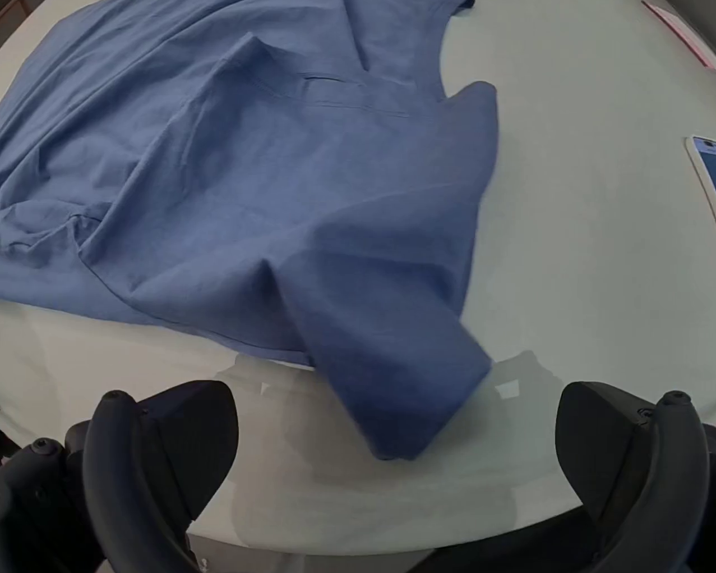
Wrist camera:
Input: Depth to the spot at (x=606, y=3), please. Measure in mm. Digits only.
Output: 234
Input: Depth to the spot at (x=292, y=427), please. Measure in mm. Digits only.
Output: 144
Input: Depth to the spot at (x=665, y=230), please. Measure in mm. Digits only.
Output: 151
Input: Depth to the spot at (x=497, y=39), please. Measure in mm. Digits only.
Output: 194
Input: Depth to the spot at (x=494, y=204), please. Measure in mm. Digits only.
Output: 159
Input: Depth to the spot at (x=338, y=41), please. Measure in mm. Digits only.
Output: 187
